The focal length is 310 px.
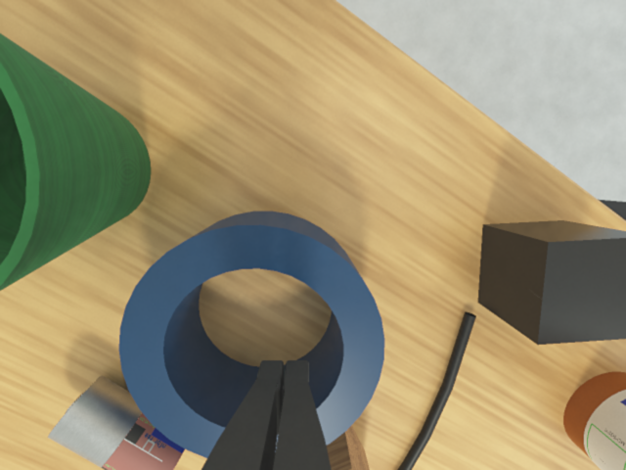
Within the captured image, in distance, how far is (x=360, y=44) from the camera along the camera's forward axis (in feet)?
0.51

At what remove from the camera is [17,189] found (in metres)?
0.15

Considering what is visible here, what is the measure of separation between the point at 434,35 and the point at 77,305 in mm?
893

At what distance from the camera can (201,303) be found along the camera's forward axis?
0.582 feet

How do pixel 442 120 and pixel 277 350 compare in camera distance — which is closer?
pixel 442 120

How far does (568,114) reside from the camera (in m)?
0.81

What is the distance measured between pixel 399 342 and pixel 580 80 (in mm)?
987

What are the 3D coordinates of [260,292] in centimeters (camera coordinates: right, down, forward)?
(-3.0, 3.3, 17.8)

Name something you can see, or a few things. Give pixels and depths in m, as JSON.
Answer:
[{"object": "battery", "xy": [113, 431], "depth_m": 0.158}, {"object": "cube", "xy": [556, 280], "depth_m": 0.134}, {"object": "cup", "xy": [63, 164], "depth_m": 0.085}]

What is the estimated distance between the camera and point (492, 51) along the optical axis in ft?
2.53

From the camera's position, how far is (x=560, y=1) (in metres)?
0.76

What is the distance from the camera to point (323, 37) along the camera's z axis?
0.507ft

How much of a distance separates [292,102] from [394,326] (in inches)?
5.44

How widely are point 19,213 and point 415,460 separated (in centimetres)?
25.7

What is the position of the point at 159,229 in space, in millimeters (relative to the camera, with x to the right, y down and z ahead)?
(-83, -3, 168)

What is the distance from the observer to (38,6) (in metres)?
0.15

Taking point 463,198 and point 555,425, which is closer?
point 463,198
